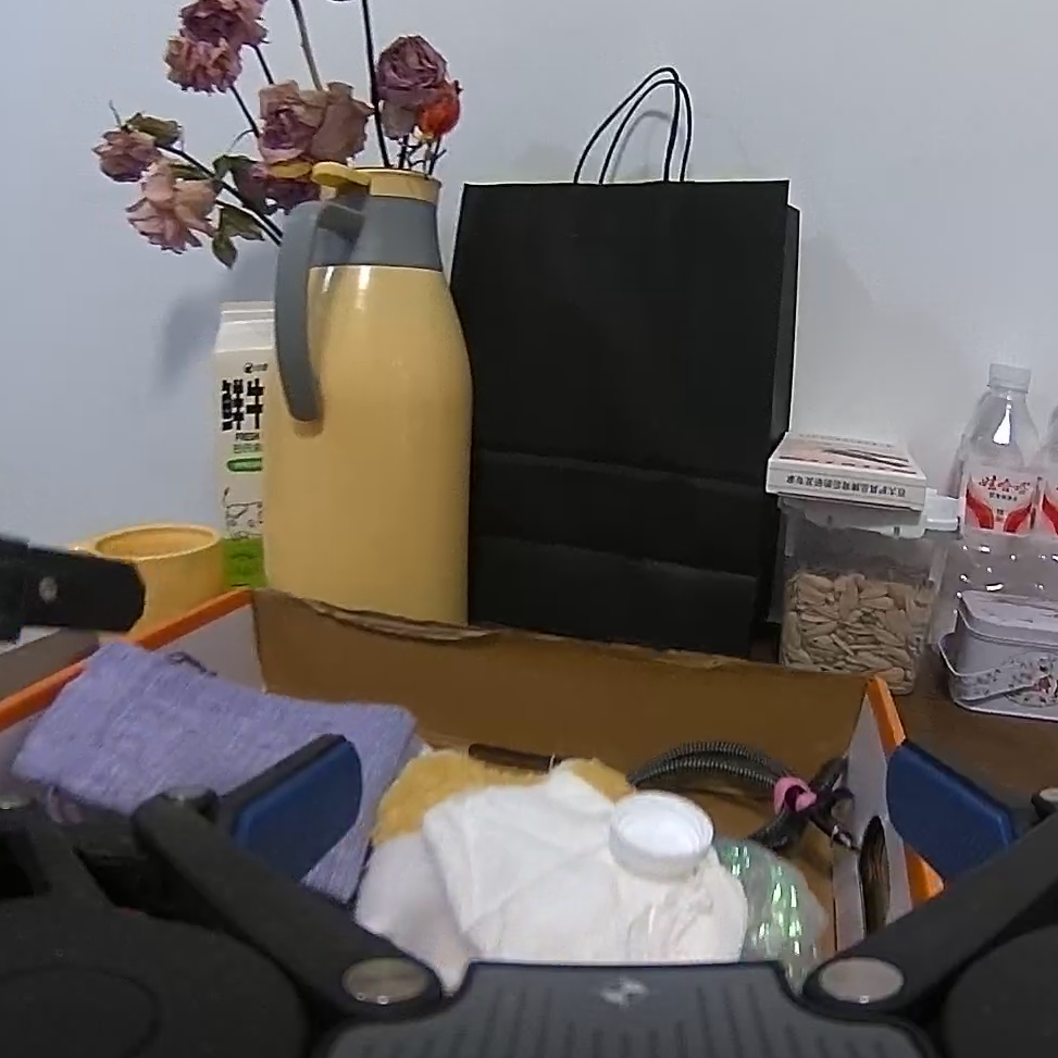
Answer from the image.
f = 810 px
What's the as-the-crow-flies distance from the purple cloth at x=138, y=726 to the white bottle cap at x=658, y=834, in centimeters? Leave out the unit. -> 19.9
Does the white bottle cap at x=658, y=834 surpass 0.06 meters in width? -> No
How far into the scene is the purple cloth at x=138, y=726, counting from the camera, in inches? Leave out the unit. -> 10.3
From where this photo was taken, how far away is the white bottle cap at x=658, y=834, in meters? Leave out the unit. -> 0.219
